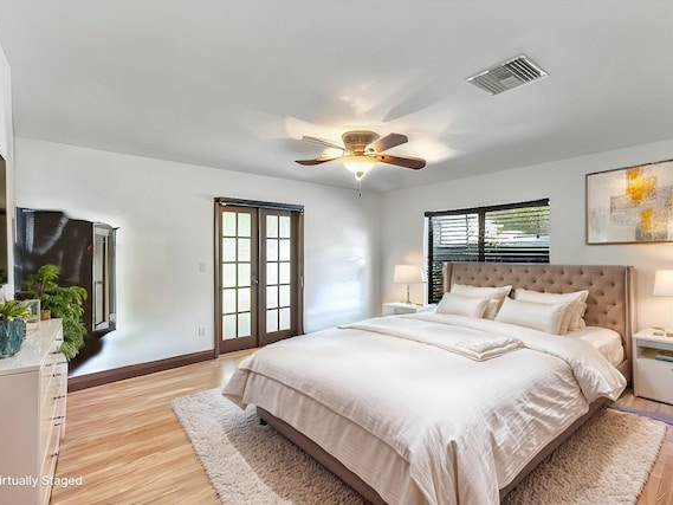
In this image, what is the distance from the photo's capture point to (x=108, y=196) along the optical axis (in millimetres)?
3864

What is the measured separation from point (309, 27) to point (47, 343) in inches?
82.4

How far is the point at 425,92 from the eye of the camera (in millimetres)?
2315

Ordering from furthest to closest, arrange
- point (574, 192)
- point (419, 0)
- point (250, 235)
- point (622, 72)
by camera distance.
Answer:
point (250, 235) > point (574, 192) > point (622, 72) > point (419, 0)

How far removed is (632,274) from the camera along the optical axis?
3360mm

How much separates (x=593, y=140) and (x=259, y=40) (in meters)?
3.15

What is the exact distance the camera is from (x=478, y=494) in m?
1.47

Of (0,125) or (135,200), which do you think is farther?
(135,200)

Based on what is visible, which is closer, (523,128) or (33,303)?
(33,303)

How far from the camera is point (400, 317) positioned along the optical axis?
3.76 metres

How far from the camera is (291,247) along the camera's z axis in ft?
17.7

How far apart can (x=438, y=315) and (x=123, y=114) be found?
11.4ft

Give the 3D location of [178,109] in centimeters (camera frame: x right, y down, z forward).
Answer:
(-118, -107, 272)

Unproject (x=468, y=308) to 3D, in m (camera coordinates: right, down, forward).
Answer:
(1.48, 0.62, 3.88)

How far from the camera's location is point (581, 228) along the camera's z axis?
3.80 metres

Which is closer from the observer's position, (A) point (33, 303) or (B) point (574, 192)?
(A) point (33, 303)

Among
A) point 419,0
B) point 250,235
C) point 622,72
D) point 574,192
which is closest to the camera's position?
point 419,0

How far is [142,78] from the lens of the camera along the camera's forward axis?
2.26m

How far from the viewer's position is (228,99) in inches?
99.6

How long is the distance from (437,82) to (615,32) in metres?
0.89

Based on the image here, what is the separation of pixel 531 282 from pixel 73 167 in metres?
5.04

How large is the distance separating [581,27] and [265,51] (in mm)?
1568

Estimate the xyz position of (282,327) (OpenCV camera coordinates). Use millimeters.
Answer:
(-797, 1105, 5313)
